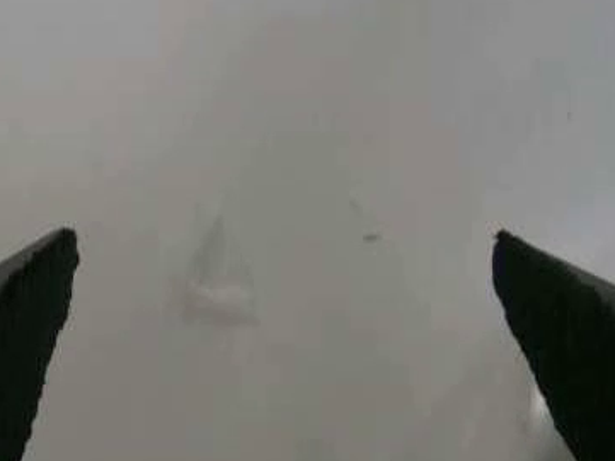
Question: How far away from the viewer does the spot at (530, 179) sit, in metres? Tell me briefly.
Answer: Approximately 0.427 meters.

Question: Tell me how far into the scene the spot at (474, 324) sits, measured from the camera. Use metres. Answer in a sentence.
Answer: The camera is 0.441 meters from the spot at (474, 324).

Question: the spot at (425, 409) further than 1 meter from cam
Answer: No.

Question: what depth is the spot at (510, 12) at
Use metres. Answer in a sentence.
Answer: It's 0.410 meters away.

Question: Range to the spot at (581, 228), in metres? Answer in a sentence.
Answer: The depth is 0.433 meters.

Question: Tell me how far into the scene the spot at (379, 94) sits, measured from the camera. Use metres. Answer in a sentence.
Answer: It's roughly 0.414 meters from the lens.

